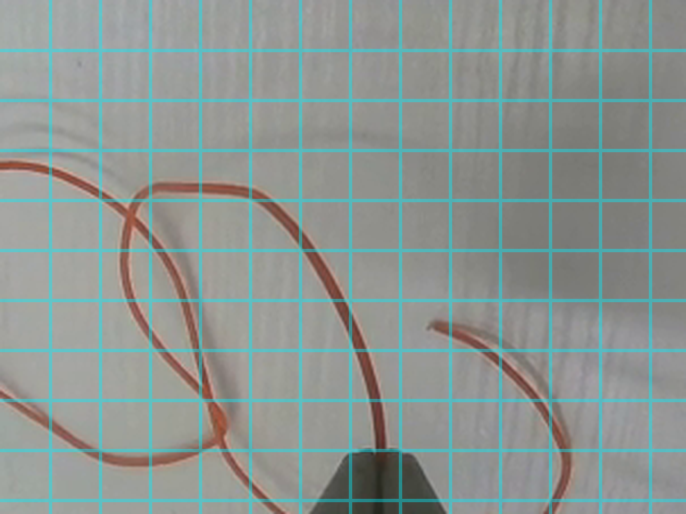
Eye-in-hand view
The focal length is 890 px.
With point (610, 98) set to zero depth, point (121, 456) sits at 6.4 centimetres.
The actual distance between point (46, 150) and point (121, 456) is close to 8.5 centimetres.
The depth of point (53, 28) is 21.9 centimetres.
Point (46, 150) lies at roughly 22.9 centimetres from the camera.
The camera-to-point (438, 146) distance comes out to 19.6 centimetres.
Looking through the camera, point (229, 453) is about 23.4 centimetres away.
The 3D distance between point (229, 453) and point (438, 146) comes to 10.0 centimetres.
